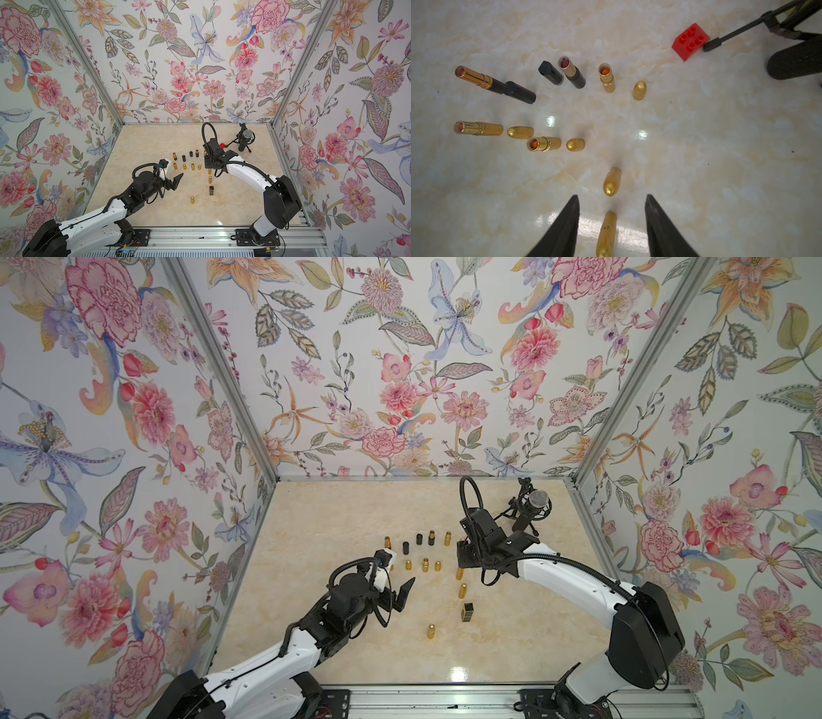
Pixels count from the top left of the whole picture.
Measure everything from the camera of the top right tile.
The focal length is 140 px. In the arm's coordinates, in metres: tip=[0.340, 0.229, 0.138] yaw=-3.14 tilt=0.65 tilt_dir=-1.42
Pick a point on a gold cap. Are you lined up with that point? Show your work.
Gold cap: pixel (639, 90)
Going straight down, the gripper lands at: (620, 177)
Error right in the image ≈ 0.026 m
Error up in the image ≈ 0.110 m
Image right, in the arm's axes = (cos(yaw), sin(yaw)) = (cos(-3.14), sin(-3.14)) = (-1.000, -0.002)
Image up, in the arm's axes = (-sin(yaw), cos(yaw)) = (0.002, -1.000)
Move = error right × image right + error up × image up = 0.026 × (-1.000, -0.002) + 0.110 × (0.002, -1.000) = (-0.026, -0.110) m
Target = tip + move = (0.340, 0.229) + (-0.026, -0.110) = (0.314, 0.119) m
Length of the move = √((-0.026)² + (-0.110)²) = 0.113 m
Lined up (within 0.02 m)? 0.113 ≥ 0.02, so no
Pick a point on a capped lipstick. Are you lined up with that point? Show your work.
Capped lipstick: pixel (606, 233)
Going straight down, the gripper lands at: (620, 177)
Error right in the image ≈ -0.015 m
Error up in the image ≈ -0.058 m
Image right, in the arm's axes = (cos(yaw), sin(yaw)) = (cos(-3.14), sin(-3.14)) = (-1.000, -0.002)
Image up, in the arm's axes = (-sin(yaw), cos(yaw)) = (0.002, -1.000)
Move = error right × image right + error up × image up = -0.015 × (-1.000, -0.002) + (-0.058) × (0.002, -1.000) = (0.015, 0.058) m
Target = tip + move = (0.340, 0.229) + (0.015, 0.058) = (0.355, 0.287) m
Length of the move = √(0.015² + 0.058²) = 0.060 m
Lined up (within 0.02 m)? 0.060 ≥ 0.02, so no
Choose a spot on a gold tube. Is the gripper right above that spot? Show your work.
Gold tube: pixel (606, 77)
Going straight down, the gripper lands at: (620, 177)
Error right in the image ≈ -0.015 m
Error up in the image ≈ 0.116 m
Image right, in the arm's axes = (cos(yaw), sin(yaw)) = (cos(-3.14), sin(-3.14)) = (-1.000, -0.002)
Image up, in the arm's axes = (-sin(yaw), cos(yaw)) = (0.002, -1.000)
Move = error right × image right + error up × image up = -0.015 × (-1.000, -0.002) + 0.116 × (0.002, -1.000) = (0.015, -0.116) m
Target = tip + move = (0.340, 0.229) + (0.015, -0.116) = (0.355, 0.113) m
Length of the move = √(0.015² + (-0.116)²) = 0.117 m
Lined up (within 0.02 m)? 0.117 ≥ 0.02, so no
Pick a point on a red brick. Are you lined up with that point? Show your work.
Red brick: pixel (690, 42)
Going straight down, the gripper lands at: (620, 177)
Error right in the image ≈ 0.104 m
Error up in the image ≈ 0.183 m
Image right, in the arm's axes = (cos(yaw), sin(yaw)) = (cos(-3.14), sin(-3.14)) = (-1.000, -0.002)
Image up, in the arm's axes = (-sin(yaw), cos(yaw)) = (0.002, -1.000)
Move = error right × image right + error up × image up = 0.104 × (-1.000, -0.002) + 0.183 × (0.002, -1.000) = (-0.104, -0.183) m
Target = tip + move = (0.340, 0.229) + (-0.104, -0.183) = (0.236, 0.046) m
Length of the move = √((-0.104)² + (-0.183)²) = 0.210 m
Lined up (within 0.02 m)? 0.210 ≥ 0.02, so no
